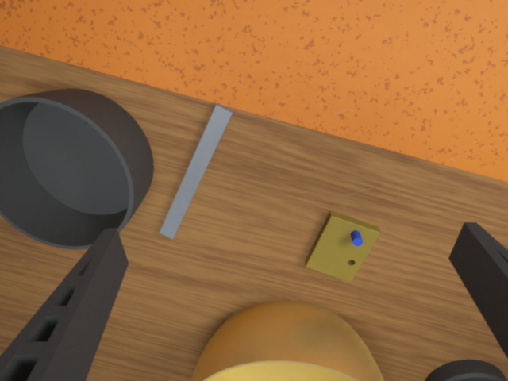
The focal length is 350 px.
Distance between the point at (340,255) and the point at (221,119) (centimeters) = 16.9
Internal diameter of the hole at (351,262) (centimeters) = 0.7
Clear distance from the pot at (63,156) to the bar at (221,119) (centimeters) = 2.5
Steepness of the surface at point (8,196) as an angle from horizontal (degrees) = 88
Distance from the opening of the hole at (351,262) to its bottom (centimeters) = 0.8
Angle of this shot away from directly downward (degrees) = 26
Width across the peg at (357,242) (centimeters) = 0.9
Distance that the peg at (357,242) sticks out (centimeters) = 1.3
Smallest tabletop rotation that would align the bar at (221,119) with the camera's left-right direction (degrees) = 64
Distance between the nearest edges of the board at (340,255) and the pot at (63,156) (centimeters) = 16.5
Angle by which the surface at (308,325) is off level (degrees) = 82
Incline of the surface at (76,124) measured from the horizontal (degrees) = 0
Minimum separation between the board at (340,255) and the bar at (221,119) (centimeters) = 12.0
